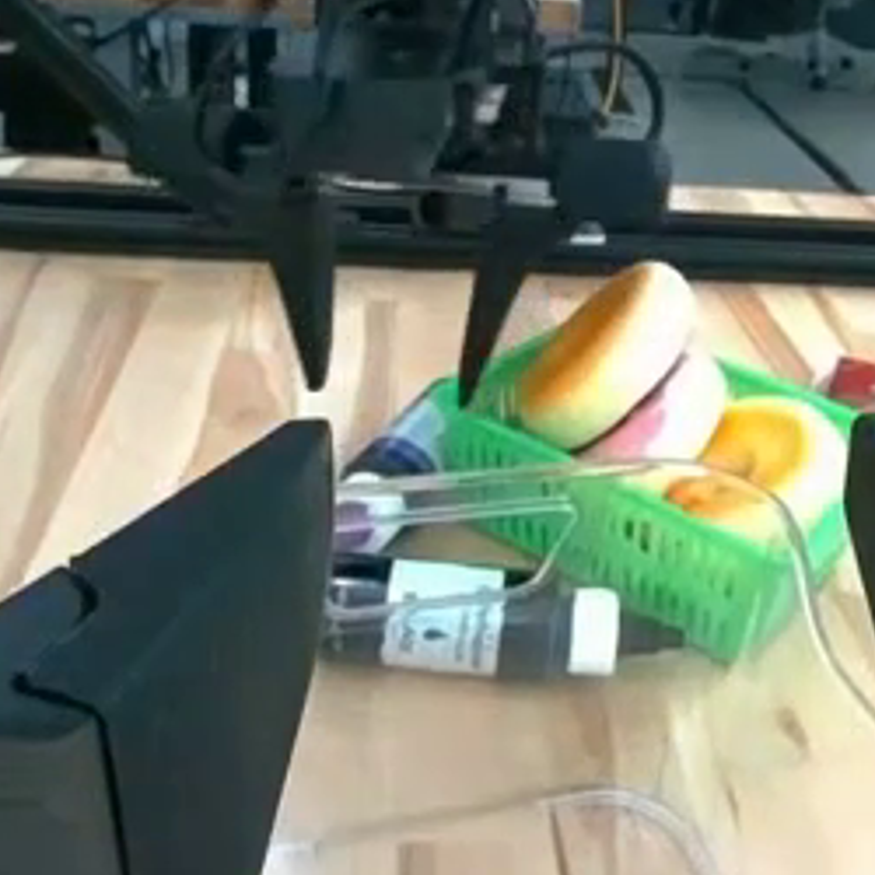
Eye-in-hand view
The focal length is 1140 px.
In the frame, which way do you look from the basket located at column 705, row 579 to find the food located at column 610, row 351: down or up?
Up
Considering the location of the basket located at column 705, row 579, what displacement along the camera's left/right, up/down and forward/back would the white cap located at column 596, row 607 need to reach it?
3.7 cm right, 0.6 cm up and 1.1 cm forward
